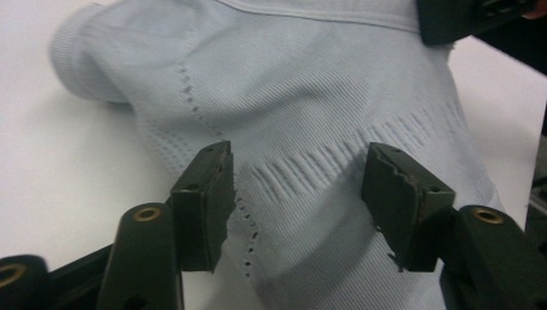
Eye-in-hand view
<question>I want to know how far the sock @ x=310, y=97 is from the camera. Measure in centimetres. Use a full sentence.</question>
<answer>As far as I can tell, the sock @ x=310, y=97 is 11.7 cm from the camera.</answer>
<question>Camera-to-point x=44, y=248 range (centimetres)? Use a full sentence.</question>
<answer>In camera coordinates, point x=44, y=248 has a depth of 14.2 cm.</answer>
<question>What's the 3D distance the sock @ x=310, y=97 to point x=516, y=180 (centimetres)? Use a full sentence.</question>
<answer>Point x=516, y=180 lies at a distance from the sock @ x=310, y=97 of about 21.3 cm.</answer>
<question>Next: point x=330, y=238 or point x=515, y=136, which is closer to the camera? Use a full sentence.</question>
<answer>Between point x=330, y=238 and point x=515, y=136, the lens is nearest to point x=330, y=238.</answer>
<question>Point x=516, y=180 vs point x=107, y=65: is the first one farther from the camera? True or false?</question>
<answer>true</answer>
<question>How far off is point x=94, y=129 from whoever took this picture (centimetres)? Use a full sentence.</question>
<answer>The estimated depth of point x=94, y=129 from the camera is 18.4 cm.</answer>
<question>What's the distance between point x=107, y=65 and point x=515, y=136 (centimetres)? Use a full sentence.</question>
<answer>Going straight from point x=107, y=65 to point x=515, y=136 covers 32.1 cm.</answer>
<question>What is the distance between the camera and point x=138, y=279 (centimetres)? Use a full sentence.</question>
<answer>Along the camera's viewing axis, point x=138, y=279 is 5.0 cm out.</answer>
